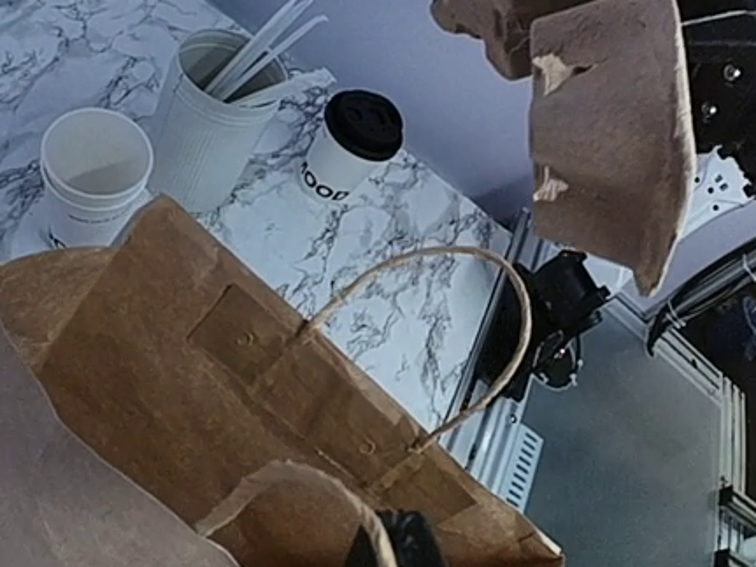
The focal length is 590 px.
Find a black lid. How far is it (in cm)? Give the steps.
Pixel: (362, 118)
Edges: (336, 94), (396, 154)
Span in the image = √((396 − 336)² + (154 − 94)²) = 85 px
Physical span ≈ 8.7 cm
Depth = focal length × physical span / span in the image = 590 × 8.7 / 85 = 60.4 cm
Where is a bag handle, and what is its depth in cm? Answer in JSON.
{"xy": [376, 531], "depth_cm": 8.3}
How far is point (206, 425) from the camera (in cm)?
26.0
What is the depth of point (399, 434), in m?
0.25
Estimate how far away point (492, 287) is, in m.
0.74
